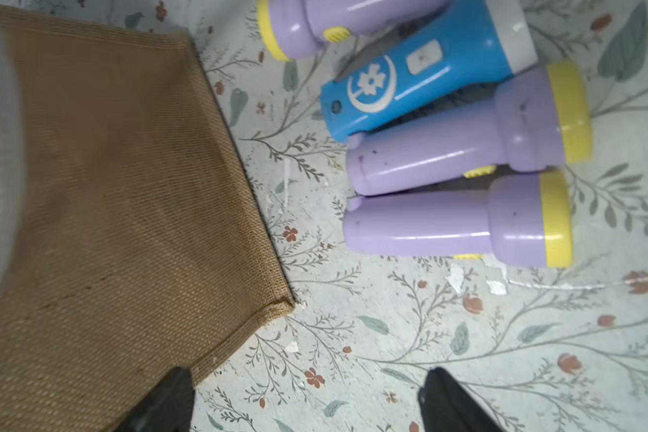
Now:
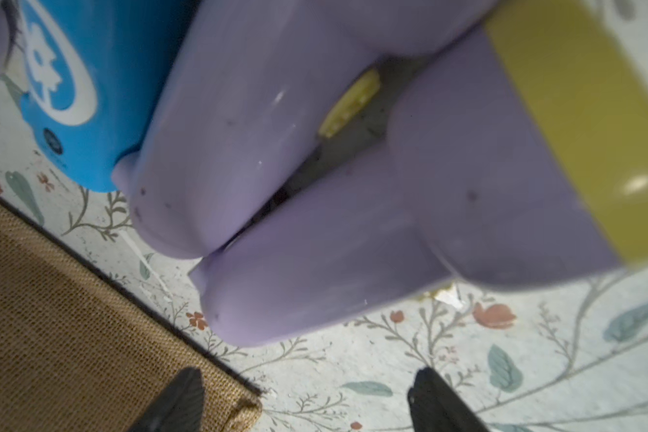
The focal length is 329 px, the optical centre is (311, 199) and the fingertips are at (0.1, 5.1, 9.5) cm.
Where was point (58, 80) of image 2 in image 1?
[372, 93]
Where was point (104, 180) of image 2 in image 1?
[340, 135]
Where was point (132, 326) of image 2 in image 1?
[246, 214]
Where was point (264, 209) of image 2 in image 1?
[418, 188]
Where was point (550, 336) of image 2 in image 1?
[493, 327]
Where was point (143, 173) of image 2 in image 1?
[380, 147]
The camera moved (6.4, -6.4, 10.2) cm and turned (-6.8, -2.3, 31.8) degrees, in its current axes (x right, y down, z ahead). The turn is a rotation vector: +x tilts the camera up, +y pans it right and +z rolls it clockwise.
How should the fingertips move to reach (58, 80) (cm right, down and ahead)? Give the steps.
Same point in image 1: (372, 93)
Lens distortion: small
With the camera's turn undone = (372, 93) rotated by (6.8, 2.3, -31.8) degrees = (309, 28)
Disparity in x = 309 − 58 = 251 px
Pixels from centre = 309 − 311 = -2 px
Depth = (focal length × move right − pixels from centre × move ahead) ÷ disparity = (329 × 6.4 − (-2) × 10.2) ÷ 251 = (2105.6 − (-20.4)) ÷ 251 = 2126 ÷ 251 = 8.5 cm
Right of the camera ≈ -6.5 cm
Down from the camera ≈ -2.9 cm
From the fingertips = (right, down, depth) − fingertips = (-6.5, -2.9, 8.5) − (0.1, 5.1, 9.5) = (-6.6, -8.0, -1.0) cm
Between the fingers? no
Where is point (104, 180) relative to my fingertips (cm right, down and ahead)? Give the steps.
Same point in image 1: (340, 135)
Lens distortion: small
With the camera's turn undone = (340, 135) rotated by (6.8, 2.3, -31.8) degrees = (304, 86)
Disparity in x = 304 − 104 = 200 px
Pixels from centre = 304 − 311 = -7 px
Depth = (focal length × move right − pixels from centre × move ahead) ÷ disparity = (329 × 6.4 − (-7) × 10.2) ÷ 200 = (2105.6 − (-71.4)) ÷ 200 = 2177 ÷ 200 = 10.9 cm
Right of the camera = (x − centre x) × depth ÷ focal length = (104 − 311) × 10.9 ÷ 329 = -6.9 cm
Down from the camera = (y − centre y) × depth ÷ focal length = (180 − 199) × 10.9 ÷ 329 = -0.6 cm
From the fingertips = (right, down, depth) − fingertips = (-6.9, -0.6, 10.9) − (0.1, 5.1, 9.5) = (-7.0, -5.7, 1.4) cm
Between the fingers? no
